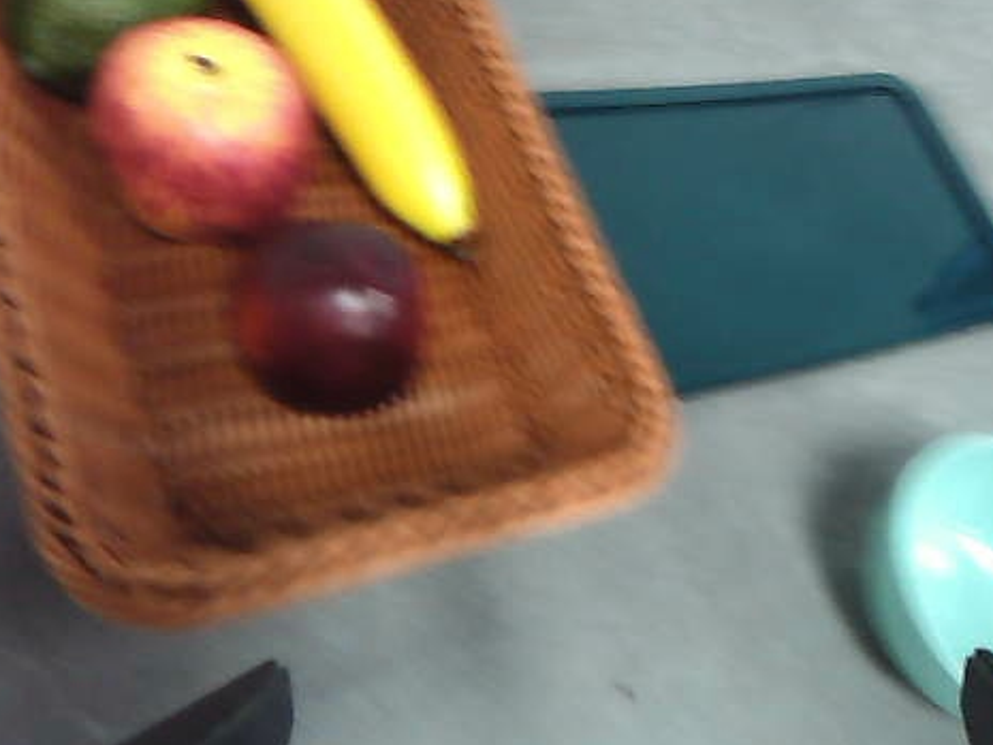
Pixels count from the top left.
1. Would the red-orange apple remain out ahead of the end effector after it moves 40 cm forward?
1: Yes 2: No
2
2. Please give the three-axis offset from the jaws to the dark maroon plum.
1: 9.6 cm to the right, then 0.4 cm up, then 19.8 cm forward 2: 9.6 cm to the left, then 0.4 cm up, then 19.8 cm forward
2
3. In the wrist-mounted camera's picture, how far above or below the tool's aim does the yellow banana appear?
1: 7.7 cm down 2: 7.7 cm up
2
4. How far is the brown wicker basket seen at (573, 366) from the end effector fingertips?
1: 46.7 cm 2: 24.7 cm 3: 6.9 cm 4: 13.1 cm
2
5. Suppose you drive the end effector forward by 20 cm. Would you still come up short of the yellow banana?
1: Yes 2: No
1
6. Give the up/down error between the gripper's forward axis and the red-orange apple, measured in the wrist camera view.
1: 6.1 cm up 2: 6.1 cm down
1
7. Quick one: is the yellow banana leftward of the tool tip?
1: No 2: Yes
2
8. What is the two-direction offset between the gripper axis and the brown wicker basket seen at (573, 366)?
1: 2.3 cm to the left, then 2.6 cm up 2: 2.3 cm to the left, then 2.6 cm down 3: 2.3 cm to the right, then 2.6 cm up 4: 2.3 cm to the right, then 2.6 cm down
2
